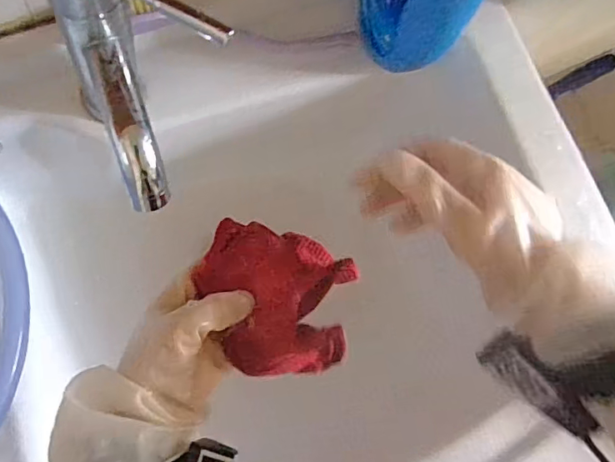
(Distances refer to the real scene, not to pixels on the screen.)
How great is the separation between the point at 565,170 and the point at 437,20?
0.176 metres

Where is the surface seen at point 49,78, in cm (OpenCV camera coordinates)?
(-22.9, -13.5, 42.3)

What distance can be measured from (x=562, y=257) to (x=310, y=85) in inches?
14.00

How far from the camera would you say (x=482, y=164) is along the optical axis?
342 mm

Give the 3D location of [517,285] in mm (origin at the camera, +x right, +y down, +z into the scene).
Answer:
(113, 31, 322)

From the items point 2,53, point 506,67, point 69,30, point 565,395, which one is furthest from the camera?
point 506,67

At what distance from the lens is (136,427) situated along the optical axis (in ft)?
0.989

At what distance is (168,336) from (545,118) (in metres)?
0.382

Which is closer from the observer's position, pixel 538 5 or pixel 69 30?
pixel 69 30

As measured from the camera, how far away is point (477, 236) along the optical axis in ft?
1.077

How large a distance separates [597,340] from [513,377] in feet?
0.203

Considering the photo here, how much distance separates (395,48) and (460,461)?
35.3 centimetres

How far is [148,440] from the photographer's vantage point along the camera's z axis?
307mm

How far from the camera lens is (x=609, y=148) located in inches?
63.92

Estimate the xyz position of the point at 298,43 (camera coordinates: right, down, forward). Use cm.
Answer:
(-1.6, -20.6, 58.6)

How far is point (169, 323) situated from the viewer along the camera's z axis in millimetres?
317

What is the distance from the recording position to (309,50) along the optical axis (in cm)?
58.7

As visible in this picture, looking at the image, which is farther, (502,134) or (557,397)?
(502,134)

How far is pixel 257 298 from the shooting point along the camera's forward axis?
356 mm

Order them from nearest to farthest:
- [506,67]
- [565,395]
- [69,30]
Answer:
1. [69,30]
2. [565,395]
3. [506,67]

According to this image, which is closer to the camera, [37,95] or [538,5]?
[37,95]

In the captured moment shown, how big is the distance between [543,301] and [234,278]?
18.3 cm

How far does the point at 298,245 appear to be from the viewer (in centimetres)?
42.5
